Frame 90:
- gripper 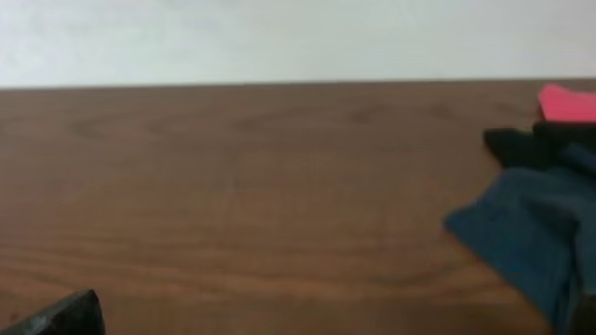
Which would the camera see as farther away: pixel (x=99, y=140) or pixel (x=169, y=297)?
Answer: Pixel (x=99, y=140), I'd say.
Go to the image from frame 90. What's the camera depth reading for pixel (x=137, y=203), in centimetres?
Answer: I'd estimate 44.7 cm.
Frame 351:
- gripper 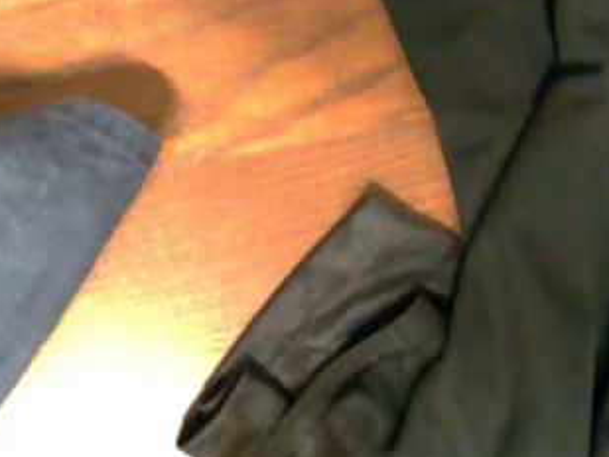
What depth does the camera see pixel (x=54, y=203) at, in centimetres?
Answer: Around 22.9 cm.
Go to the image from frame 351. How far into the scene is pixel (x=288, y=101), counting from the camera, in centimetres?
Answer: It's roughly 26.5 cm from the lens.
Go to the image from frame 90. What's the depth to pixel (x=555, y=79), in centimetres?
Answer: About 56.3 cm.
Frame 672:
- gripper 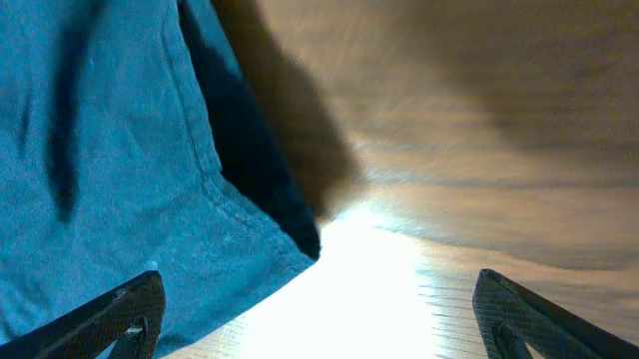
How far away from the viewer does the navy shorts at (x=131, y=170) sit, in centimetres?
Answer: Depth: 21.4 cm.
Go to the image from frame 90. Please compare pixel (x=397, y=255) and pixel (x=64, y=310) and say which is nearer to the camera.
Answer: Pixel (x=64, y=310).
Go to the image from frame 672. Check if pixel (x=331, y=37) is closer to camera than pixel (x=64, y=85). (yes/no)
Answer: yes
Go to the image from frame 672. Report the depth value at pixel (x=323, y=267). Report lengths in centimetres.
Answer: Estimated at 18.5 cm.
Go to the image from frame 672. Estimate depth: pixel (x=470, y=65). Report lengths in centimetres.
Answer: Estimated at 14.7 cm.
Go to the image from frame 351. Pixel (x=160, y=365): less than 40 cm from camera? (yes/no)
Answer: yes
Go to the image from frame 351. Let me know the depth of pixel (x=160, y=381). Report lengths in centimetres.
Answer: About 26.2 cm.
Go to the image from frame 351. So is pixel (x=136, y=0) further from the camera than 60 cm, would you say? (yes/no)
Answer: no
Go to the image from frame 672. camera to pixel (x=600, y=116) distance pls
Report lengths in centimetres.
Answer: Estimated at 13.5 cm.
